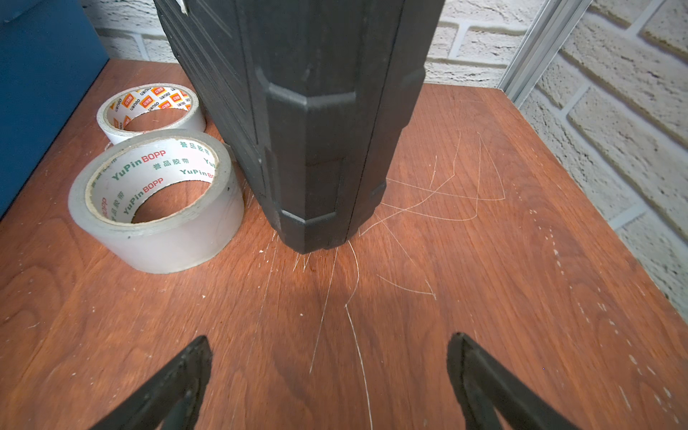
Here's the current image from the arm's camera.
[request] Which direction in the picture, right or left, would the tape roll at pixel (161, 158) travel if it were pushed directly away from the gripper?
[reply] left
[request] Suppose someone pokes the tape roll so it slides right in the picture; does it go toward the centre or away from the centre of the frame?
[reply] toward the centre
